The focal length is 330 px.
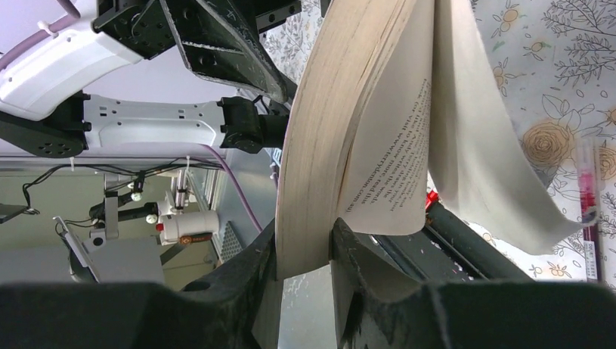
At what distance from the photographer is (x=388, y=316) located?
0.048m

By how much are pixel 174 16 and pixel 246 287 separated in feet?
0.622

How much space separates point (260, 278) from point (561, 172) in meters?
0.303

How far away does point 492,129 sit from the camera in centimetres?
15.8

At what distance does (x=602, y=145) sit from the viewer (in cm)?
25.5

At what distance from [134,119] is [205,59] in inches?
12.22

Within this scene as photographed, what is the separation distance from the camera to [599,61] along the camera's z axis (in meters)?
0.256

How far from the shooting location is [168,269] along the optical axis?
3.030 metres

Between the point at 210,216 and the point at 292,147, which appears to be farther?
the point at 210,216

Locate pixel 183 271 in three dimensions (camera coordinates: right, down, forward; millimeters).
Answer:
(-1192, 925, 3103)

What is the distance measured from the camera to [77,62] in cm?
32.8

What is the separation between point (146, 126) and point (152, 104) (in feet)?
0.124

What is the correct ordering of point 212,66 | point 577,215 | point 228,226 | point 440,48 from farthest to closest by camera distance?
1. point 228,226
2. point 577,215
3. point 212,66
4. point 440,48

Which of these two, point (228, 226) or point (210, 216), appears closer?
point (228, 226)

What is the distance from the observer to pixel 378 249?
443 millimetres

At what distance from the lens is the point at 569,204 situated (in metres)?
0.272

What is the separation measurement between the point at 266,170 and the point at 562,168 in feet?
1.864

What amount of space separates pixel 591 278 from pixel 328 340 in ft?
1.341

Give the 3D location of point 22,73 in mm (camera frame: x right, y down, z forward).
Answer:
(-296, -105, 338)

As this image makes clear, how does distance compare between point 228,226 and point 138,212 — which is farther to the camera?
point 138,212

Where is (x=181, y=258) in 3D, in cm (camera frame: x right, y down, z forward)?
(-118.5, 78.8, 305.1)

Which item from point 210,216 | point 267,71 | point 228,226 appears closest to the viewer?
point 267,71

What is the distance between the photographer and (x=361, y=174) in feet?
0.516
